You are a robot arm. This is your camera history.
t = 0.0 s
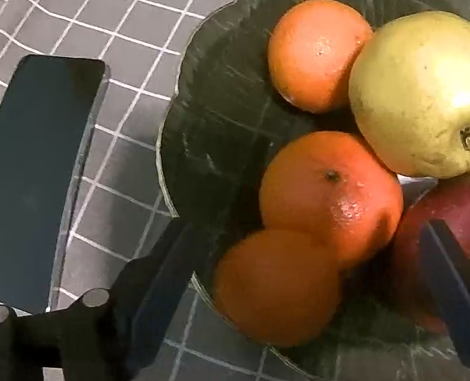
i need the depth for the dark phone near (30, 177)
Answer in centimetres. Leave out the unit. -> 20.0
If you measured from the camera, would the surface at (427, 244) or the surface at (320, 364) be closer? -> surface at (427, 244)
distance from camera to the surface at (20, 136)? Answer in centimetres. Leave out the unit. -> 20.8
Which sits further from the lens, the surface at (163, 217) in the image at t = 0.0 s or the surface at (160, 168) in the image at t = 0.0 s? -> surface at (163, 217) in the image at t = 0.0 s
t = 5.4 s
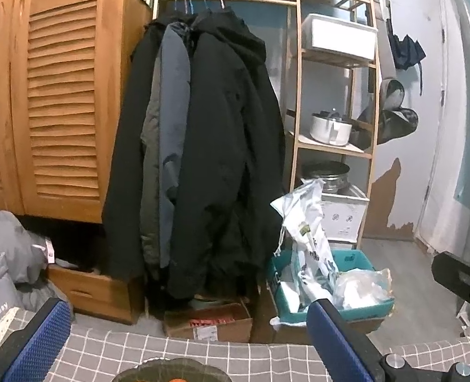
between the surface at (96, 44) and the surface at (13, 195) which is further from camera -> surface at (13, 195)
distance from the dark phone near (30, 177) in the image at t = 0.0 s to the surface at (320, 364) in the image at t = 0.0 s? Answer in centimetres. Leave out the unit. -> 18.3
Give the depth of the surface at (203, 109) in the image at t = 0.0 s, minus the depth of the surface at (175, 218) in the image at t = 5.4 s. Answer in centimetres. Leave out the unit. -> -48.8
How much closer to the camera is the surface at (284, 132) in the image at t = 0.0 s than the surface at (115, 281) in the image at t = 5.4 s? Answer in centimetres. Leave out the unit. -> 65.5
